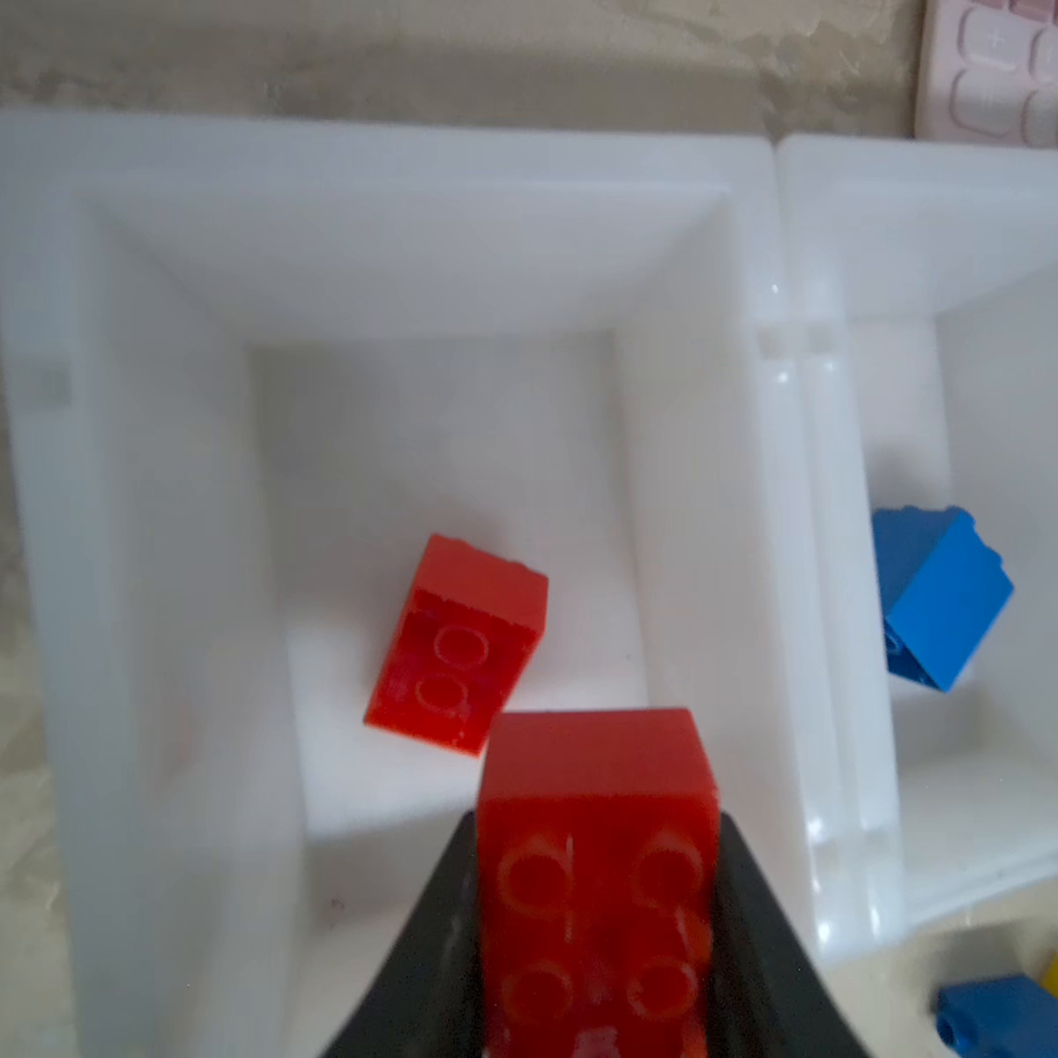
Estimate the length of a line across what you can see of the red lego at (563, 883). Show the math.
True size ≈ 2.9 cm
Edges: (479, 883), (713, 883)
Size in pixels = 713 - 479 = 234 px
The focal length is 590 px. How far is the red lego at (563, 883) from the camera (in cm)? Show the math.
Distance = focal length * true size / size in pixels = 590 * 2.9 / 234 = 7.3 cm
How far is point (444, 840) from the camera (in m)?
0.165
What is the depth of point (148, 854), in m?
0.083
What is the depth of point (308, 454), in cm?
15.8
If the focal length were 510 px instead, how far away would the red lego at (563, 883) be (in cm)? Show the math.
Distance = focal length * true size / size in pixels = 510 * 2.9 / 234 = 6.3 cm
